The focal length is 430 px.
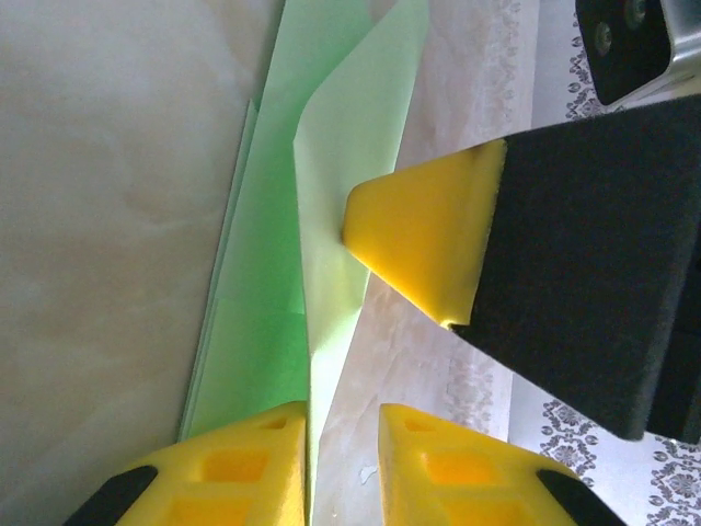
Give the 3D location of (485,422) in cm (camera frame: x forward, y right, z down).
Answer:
(39.8, 13.2, 14.5)

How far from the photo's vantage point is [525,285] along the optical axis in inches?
2.80

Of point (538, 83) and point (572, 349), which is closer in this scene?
point (572, 349)

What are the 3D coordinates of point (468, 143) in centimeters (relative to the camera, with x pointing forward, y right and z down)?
(26.9, 7.8, -7.7)

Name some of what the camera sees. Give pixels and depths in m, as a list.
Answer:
- paper plane (319, 219): 0.098 m

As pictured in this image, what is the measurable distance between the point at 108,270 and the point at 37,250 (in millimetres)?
11

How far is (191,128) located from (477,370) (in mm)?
313

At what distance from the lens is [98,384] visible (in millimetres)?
71

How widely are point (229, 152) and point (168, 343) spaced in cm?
4.2

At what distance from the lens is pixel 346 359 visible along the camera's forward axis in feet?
0.483

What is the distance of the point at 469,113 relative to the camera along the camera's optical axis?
0.267 metres

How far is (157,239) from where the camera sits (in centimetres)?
7.9

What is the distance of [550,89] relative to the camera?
1.895ft

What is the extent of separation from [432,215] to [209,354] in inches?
2.15

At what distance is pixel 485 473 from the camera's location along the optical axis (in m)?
0.069

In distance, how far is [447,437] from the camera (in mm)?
73

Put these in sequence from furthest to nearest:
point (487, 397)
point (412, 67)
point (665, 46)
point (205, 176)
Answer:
point (487, 397)
point (412, 67)
point (665, 46)
point (205, 176)

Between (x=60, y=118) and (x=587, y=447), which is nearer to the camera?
(x=60, y=118)
